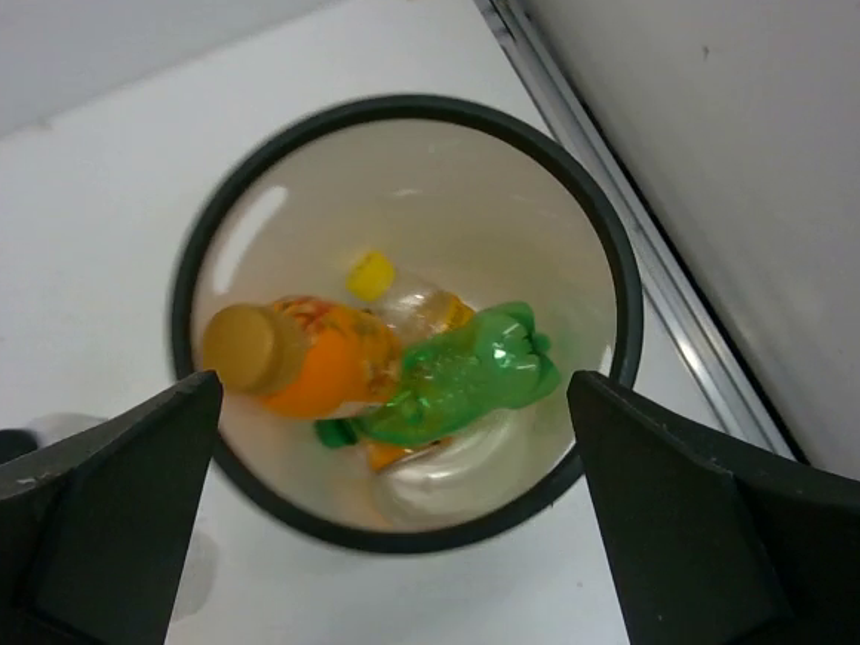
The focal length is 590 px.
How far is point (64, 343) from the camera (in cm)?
50.7
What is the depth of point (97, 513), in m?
0.09
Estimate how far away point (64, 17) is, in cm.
49.0
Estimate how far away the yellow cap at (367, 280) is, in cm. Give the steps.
Actual size ≈ 3.0 cm
Opposite edges: (353, 295), (388, 259)
Apparent size = √((388 - 353)² + (295 - 259)²) = 50 px
Distance from the camera = focal length × actual size / apparent size = 590 × 3.0 / 50 = 35.4 cm
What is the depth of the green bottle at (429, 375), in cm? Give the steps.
Actual size ≈ 5.7 cm
Opposite edges: (416, 344), (453, 434)
Apparent size = √((453 - 416)² + (434 - 344)²) = 97 px
Distance from the camera = focal length × actual size / apparent size = 590 × 5.7 / 97 = 34.7 cm
